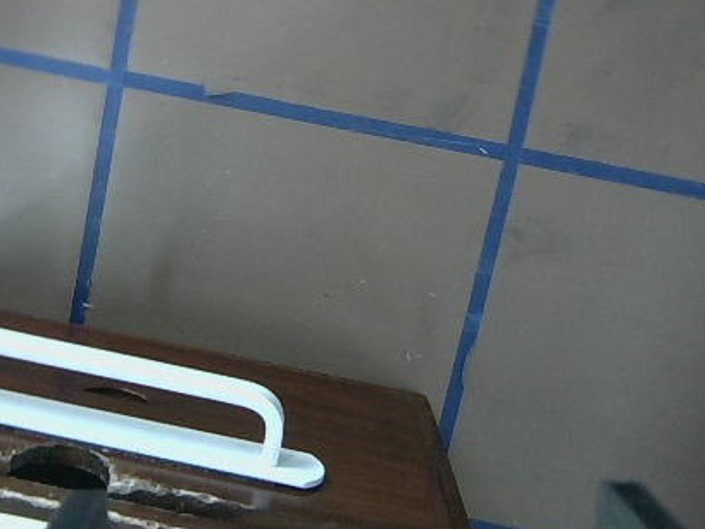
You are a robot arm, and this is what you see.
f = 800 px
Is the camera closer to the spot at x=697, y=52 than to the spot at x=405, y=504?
no
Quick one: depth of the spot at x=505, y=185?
48.6cm
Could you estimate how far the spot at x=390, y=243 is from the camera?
49.2cm
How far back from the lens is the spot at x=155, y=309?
50.0cm
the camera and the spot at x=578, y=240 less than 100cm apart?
yes
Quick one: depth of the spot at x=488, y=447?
52.0cm
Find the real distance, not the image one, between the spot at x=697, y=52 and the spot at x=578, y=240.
12.8cm
